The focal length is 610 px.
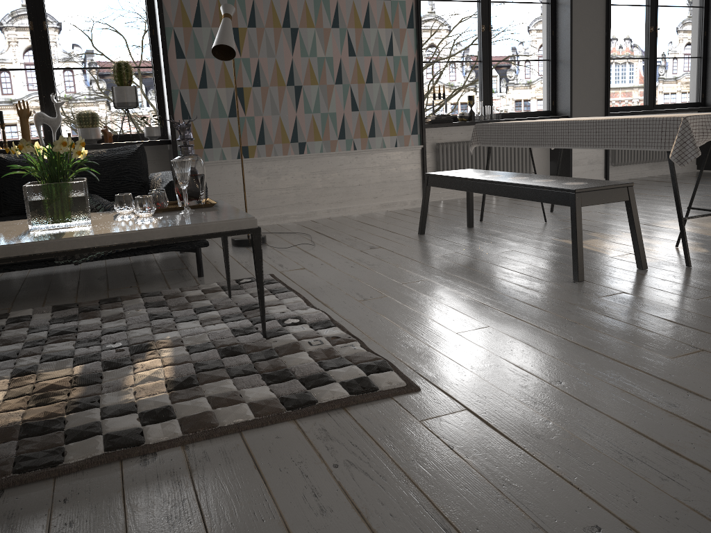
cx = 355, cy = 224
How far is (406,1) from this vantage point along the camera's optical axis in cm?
567

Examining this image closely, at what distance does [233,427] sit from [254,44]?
406 cm

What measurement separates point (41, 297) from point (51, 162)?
127 centimetres

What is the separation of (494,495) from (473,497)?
0.05 m

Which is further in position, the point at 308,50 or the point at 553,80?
the point at 553,80

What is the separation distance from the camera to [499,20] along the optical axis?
41.8 meters

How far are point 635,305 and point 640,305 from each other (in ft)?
0.06

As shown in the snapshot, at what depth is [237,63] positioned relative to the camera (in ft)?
16.9

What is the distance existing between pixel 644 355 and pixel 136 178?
310cm

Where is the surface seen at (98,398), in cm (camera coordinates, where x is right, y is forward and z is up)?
(-83, 197, -56)

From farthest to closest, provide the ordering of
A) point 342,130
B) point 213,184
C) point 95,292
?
point 342,130 → point 213,184 → point 95,292

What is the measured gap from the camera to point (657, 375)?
1.94m

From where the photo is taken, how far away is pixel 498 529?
126 cm

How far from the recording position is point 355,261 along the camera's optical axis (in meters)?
3.80

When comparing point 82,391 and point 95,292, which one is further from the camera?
point 95,292

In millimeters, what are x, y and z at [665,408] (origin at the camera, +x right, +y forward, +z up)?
(877, 1737, -520)

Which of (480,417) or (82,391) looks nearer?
(480,417)

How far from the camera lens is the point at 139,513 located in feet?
4.55

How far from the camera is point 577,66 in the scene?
6.52 m

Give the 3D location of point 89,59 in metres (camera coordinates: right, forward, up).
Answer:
(-14.07, 32.46, 8.73)

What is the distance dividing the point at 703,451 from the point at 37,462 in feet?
5.53

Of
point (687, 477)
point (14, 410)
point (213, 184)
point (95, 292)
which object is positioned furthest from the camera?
point (213, 184)

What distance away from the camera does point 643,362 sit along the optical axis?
2052mm
